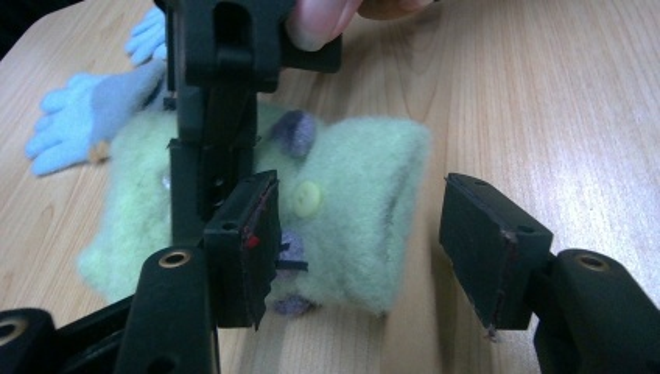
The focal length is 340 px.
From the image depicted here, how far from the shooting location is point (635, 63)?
12.3 centimetres

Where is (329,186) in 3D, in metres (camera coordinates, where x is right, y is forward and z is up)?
(0.000, 0.097, 0.000)

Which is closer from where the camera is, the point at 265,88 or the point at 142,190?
the point at 265,88

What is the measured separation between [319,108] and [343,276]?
10.1 centimetres

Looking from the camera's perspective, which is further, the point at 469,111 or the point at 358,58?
the point at 358,58

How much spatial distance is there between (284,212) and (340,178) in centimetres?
2.0

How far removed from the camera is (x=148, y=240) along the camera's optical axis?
0.10 meters

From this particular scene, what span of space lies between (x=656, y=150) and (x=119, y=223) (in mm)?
164

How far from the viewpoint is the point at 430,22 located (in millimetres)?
170

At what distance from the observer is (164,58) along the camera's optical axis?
0.24 meters

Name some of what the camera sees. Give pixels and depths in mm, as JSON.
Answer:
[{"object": "small yellow button", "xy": [308, 197], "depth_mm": 98}]

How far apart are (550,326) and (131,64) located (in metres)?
0.31

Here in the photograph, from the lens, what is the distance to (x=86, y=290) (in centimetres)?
16.2

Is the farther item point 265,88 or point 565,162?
point 565,162

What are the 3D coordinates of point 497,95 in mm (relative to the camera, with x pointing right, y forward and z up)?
(68, 136, 37)

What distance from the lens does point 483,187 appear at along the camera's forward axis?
8.6 centimetres

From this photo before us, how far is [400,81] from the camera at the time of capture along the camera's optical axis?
15.7cm

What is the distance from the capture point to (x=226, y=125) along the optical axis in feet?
0.25
